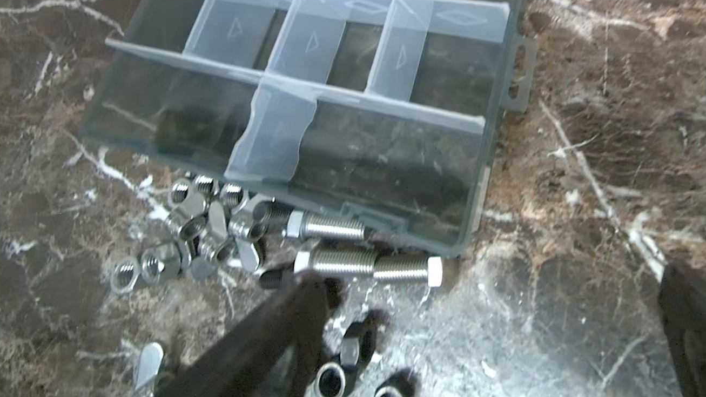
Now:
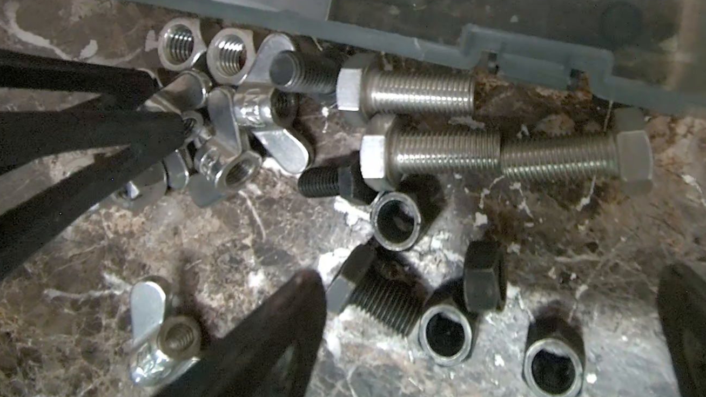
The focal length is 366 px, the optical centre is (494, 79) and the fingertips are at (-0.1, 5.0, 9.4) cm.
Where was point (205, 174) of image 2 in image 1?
[203, 255]
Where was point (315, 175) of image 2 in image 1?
[270, 275]
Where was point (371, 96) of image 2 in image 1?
[307, 227]
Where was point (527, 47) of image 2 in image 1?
[372, 215]
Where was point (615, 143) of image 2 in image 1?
[428, 265]
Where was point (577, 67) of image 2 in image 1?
[394, 225]
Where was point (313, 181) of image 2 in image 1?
[268, 279]
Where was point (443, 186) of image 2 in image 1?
[346, 285]
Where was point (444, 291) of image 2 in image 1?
[336, 356]
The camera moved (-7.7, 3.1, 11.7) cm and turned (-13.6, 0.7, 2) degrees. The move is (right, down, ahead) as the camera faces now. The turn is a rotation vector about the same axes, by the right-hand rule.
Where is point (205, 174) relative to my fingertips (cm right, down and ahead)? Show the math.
In image 1: (203, 255)
Lens distortion: small, but non-square pixels can throw off triangulation
Estimated depth ≈ 16.2 cm
Right of the camera ≈ -12.9 cm
Down from the camera ≈ 4.0 cm
Offset = (right, down, depth) − fingertips = (-12.9, 4.0, 16.2) − (-0.1, 5.0, 9.4) = (-12.8, -1.0, 6.8) cm
Between the fingers? no
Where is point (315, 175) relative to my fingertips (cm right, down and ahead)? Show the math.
In image 1: (270, 275)
Lens distortion: small, but non-square pixels can throw off triangulation
Estimated depth ≈ 14.5 cm
Right of the camera ≈ -7.1 cm
Down from the camera ≈ 3.6 cm
Offset = (right, down, depth) − fingertips = (-7.1, 3.6, 14.5) − (-0.1, 5.0, 9.4) = (-7.0, -1.4, 5.1) cm
Between the fingers? no
